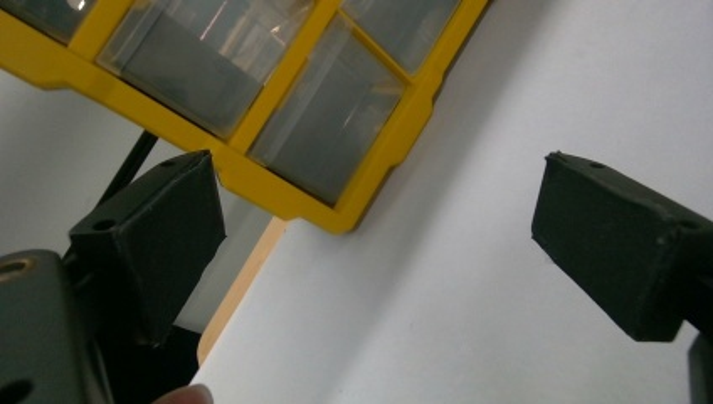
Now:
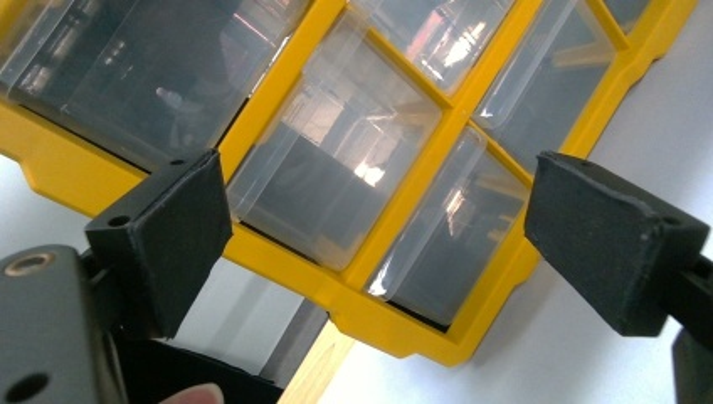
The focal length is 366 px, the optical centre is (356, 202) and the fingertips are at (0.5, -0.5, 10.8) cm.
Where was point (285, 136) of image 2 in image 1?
[154, 6]
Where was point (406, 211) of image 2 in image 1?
[281, 86]
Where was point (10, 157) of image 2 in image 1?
out of view
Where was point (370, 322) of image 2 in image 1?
[252, 182]
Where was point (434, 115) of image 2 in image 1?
[305, 2]
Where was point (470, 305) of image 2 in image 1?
[351, 185]
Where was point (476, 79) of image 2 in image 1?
out of view
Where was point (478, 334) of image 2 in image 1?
[358, 207]
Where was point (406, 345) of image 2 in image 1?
[289, 209]
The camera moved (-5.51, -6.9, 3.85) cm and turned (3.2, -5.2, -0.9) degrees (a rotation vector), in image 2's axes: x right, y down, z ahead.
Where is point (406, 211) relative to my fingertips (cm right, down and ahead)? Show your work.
In image 1: (281, 86)
Lens distortion: small
Corrected for the turn = (281, 86) rotated by (-3.2, 5.2, 0.9) degrees = (318, 109)
Shift in y = 109 - 211 = -102 px
Pixels from centre = 109 - 202 = -93 px
Depth = (focal length * move down - pixels from centre * move ahead) / shift = (366 * (-6.9) - (-93) * 3.85) / (-102) = (-2525.4 - (-358.05)) / (-102) = -2167.35 / (-102) = 21.2 cm
Right of the camera = (x - centre x) * depth / focal length = (406 - 356) * 21.2 / 366 = 2.9 cm
Down from the camera = (y - centre y) * depth / focal length = (211 - 202) * 21.2 / 366 = 0.5 cm
From the fingertips = (right, down, depth) - fingertips = (2.9, 0.5, 21.2) - (0.5, -0.5, 10.8) = (2.4, 1.0, 10.4) cm
Between the fingers? no
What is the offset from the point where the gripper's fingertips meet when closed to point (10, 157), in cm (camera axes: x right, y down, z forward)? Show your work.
In image 1: out of view, so can't triangulate
Depth: about 13.5 cm
Right of the camera = (x - centre x) * depth / focal length = (10 - 356) * 13.5 / 366 = -12.8 cm
Down from the camera = (y - centre y) * depth / focal length = (157 - 202) * 13.5 / 366 = -1.7 cm
From the fingertips = (right, down, depth) - fingertips = (-12.8, -1.7, 13.5) - (0.5, -0.5, 10.8) = (-13.3, -1.2, 2.7) cm
Between the fingers? no
